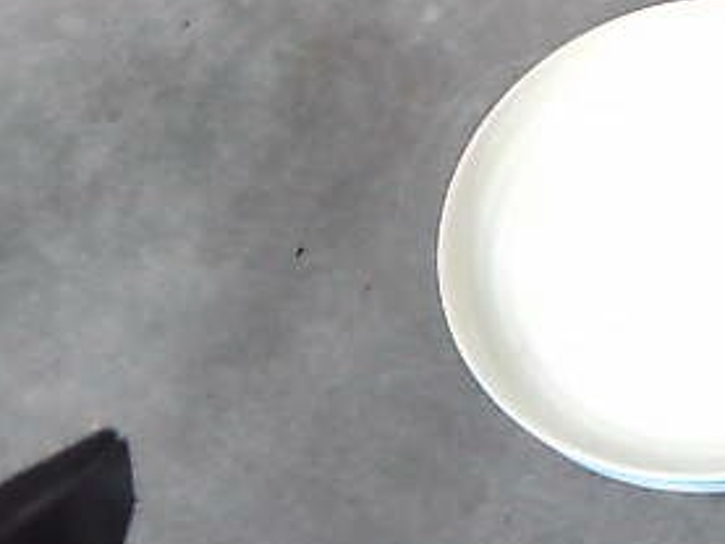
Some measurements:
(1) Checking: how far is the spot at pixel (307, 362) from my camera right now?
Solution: Around 50.9 centimetres.
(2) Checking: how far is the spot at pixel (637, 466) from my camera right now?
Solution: Around 40.6 centimetres.
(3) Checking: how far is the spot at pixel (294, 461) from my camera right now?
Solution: Around 49.0 centimetres.
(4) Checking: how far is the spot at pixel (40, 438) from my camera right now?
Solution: Around 55.6 centimetres.
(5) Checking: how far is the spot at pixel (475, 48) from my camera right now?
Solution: Around 54.6 centimetres.
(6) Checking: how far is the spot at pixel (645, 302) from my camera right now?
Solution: Around 44.1 centimetres.
